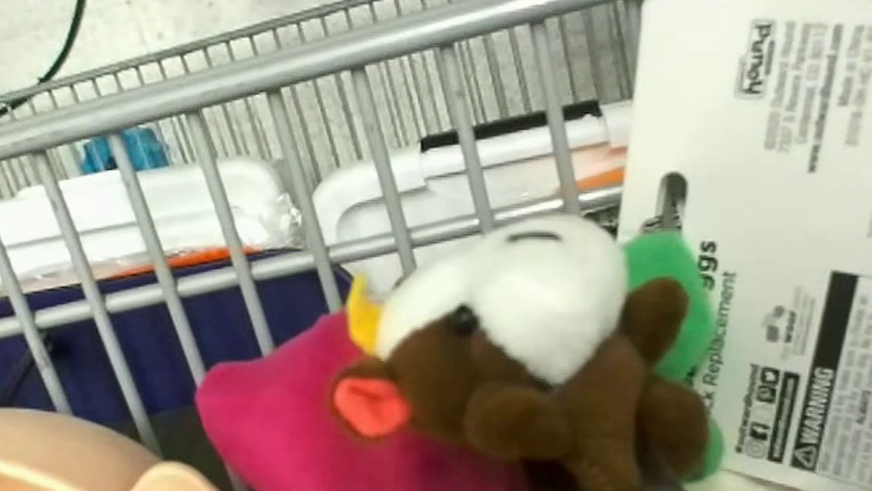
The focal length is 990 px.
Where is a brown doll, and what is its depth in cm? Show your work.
Location: (509, 342)
Edges: (400, 284), (699, 463)
Apparent size = sqrt((699 - 400)^2 + (463 - 284)^2) = 348 px
Actual size: about 6.0 cm
Distance = focal length * actual size / apparent size = 990 * 6.0 / 348 = 17.1 cm
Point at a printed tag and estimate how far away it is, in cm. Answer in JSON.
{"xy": [840, 115], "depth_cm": 19.0}
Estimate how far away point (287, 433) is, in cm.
21.4
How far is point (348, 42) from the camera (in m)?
0.226
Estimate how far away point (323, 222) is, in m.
0.669
